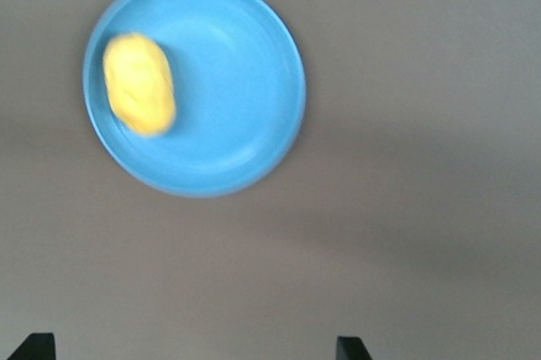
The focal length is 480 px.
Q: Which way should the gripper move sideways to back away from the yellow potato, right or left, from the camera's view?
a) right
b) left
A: a
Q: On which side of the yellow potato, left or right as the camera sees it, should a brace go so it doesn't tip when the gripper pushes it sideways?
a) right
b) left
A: b
